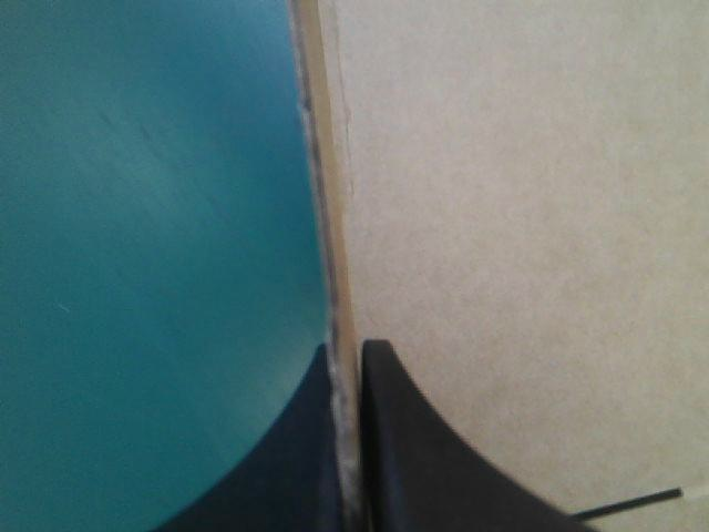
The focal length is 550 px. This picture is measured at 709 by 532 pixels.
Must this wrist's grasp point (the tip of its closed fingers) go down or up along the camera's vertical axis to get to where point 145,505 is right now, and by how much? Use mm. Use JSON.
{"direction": "down", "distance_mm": 101}

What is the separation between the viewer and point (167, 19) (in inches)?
10.06

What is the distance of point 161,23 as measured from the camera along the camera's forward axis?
0.841 ft

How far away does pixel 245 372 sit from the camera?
25.8cm

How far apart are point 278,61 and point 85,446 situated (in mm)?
213

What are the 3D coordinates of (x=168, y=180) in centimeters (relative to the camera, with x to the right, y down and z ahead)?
(-8.6, -2.8, 26.2)

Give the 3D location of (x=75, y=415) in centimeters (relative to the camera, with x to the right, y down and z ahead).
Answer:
(-13.9, 8.9, 28.0)

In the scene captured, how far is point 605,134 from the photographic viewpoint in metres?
0.22

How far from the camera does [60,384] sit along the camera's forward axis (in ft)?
0.92

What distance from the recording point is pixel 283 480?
0.07 metres

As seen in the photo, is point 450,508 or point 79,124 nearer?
point 450,508

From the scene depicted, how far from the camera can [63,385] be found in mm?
280

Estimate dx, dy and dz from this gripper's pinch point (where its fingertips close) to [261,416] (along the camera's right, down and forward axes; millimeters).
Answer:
(-43, 53, 140)

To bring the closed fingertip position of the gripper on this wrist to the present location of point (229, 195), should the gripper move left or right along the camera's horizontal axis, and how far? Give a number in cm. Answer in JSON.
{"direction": "left", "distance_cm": 5.7}

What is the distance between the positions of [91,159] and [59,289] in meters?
0.07

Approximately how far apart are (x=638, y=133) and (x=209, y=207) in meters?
0.18

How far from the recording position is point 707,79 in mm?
209

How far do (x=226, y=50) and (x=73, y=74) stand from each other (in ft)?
0.26

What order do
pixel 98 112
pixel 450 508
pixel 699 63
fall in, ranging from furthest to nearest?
pixel 98 112, pixel 699 63, pixel 450 508

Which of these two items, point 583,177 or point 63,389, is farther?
point 63,389

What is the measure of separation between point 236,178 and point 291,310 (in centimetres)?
6.6

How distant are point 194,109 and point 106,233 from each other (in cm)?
7.6

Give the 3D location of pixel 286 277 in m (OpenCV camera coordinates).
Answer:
(-0.029, 0.018, 0.251)

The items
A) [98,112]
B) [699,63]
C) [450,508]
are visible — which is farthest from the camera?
[98,112]

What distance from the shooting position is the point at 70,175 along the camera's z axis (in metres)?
0.27

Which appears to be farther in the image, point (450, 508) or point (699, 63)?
point (699, 63)

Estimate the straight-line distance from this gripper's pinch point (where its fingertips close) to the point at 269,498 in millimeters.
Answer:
56
